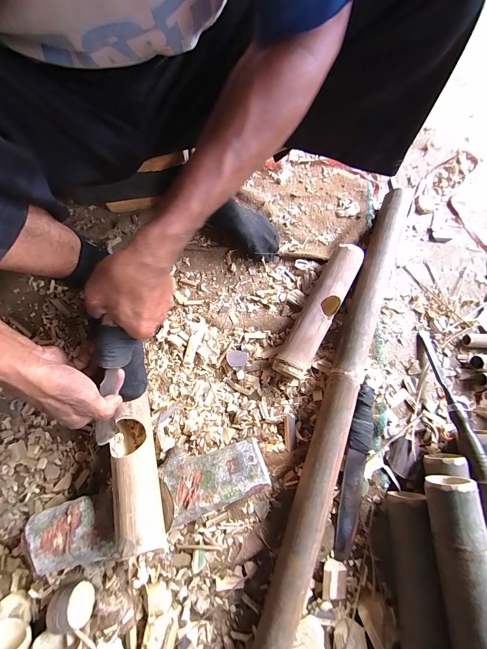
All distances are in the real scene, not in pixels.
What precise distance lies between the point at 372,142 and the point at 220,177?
271 millimetres

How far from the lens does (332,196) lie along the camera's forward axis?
0.579 m

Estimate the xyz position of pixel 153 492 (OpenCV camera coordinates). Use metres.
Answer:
(-0.118, 0.219, 0.344)

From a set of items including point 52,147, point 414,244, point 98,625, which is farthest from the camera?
point 414,244

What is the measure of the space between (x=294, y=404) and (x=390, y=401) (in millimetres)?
170

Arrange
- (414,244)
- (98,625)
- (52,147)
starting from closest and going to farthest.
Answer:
(52,147)
(98,625)
(414,244)

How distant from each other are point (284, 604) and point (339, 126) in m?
0.634

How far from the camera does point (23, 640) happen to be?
329mm

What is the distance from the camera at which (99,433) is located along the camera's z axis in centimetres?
33.6

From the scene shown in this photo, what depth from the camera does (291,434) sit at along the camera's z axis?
43.6 centimetres

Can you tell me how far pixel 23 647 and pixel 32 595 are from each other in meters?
0.050

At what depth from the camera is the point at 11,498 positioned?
1.316ft

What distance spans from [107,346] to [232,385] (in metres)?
0.228

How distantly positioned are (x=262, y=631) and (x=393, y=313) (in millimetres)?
521

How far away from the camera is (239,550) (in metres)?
0.385

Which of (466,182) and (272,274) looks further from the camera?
(466,182)

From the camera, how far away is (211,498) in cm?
35.7

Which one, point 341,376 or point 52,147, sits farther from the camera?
point 341,376

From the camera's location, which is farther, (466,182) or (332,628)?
(466,182)

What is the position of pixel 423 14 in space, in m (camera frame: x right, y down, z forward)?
(0.179, -0.308, 0.262)

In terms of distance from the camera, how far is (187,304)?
0.505 m

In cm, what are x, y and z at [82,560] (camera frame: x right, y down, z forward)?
(-20.5, 30.0, 33.6)

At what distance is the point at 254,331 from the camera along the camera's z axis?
490 mm
